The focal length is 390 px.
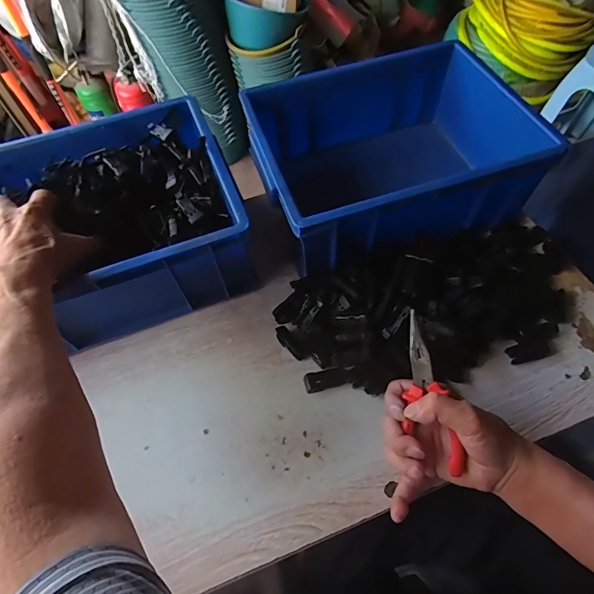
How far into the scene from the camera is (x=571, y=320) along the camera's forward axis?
1.555 feet

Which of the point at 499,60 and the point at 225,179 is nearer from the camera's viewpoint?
the point at 225,179

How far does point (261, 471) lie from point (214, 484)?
0.050 metres

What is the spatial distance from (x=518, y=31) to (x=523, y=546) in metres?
1.741

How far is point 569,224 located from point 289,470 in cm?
79.5

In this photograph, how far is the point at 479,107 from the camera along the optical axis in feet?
1.809

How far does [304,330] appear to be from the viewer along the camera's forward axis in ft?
1.559

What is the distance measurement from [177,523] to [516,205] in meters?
0.572

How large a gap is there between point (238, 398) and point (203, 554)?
0.151 metres

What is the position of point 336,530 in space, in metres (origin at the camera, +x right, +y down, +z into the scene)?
(0.038, 0.226, 0.378)

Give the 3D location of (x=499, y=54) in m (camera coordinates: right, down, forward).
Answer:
(0.816, -0.975, 1.575)

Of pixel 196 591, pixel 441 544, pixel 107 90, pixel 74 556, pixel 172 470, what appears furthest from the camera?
pixel 107 90

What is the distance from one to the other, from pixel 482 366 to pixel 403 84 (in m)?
0.445

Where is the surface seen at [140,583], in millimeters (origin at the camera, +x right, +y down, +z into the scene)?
(-80, 146, 200)

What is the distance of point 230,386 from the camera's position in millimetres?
455

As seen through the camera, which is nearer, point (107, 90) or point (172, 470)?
point (172, 470)

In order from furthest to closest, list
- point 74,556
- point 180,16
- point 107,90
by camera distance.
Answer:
point 107,90 → point 180,16 → point 74,556

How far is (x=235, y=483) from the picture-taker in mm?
404

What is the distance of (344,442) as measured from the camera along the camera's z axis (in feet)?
1.375

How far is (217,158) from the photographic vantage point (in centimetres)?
47.4

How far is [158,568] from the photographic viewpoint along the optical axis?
36.6cm

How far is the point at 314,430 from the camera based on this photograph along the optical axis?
426mm
